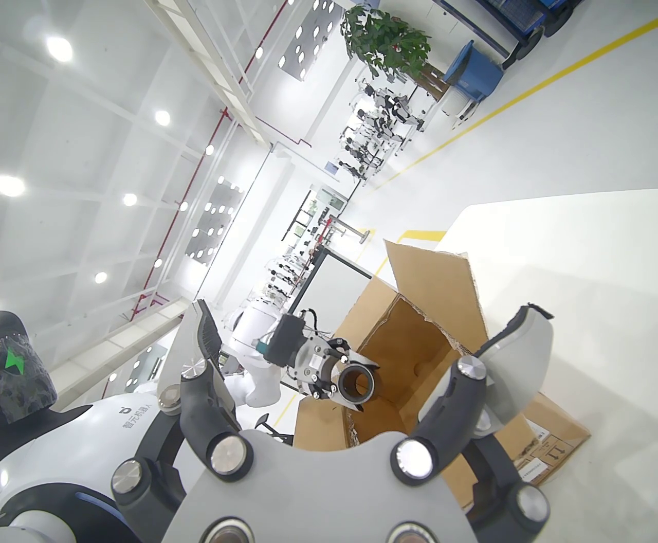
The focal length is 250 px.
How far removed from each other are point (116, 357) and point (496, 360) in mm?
5288

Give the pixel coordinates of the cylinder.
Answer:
[357,384]

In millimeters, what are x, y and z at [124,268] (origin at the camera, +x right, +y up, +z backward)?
(-3456, -221, -3815)

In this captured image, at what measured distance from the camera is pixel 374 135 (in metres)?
4.84

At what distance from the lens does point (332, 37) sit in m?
4.78

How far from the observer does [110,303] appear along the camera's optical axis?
149.44 inches

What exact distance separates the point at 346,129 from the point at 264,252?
2999 mm

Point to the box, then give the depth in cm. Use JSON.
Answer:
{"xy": [417, 329], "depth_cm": 48.4}

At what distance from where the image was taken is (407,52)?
3.16 meters

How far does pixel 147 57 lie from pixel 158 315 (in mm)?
4249

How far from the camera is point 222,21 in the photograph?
3007 millimetres

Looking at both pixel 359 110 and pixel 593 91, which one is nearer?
pixel 593 91

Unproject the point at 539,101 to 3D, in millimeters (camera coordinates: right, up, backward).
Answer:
(1488, 1147, -1847)

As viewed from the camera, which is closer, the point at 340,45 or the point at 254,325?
the point at 254,325

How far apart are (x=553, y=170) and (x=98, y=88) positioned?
3.92m

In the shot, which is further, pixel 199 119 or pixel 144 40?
pixel 199 119

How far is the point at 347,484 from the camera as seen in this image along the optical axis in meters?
0.05

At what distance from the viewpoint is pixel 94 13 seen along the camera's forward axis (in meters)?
1.88

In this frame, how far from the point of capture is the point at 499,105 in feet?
8.10
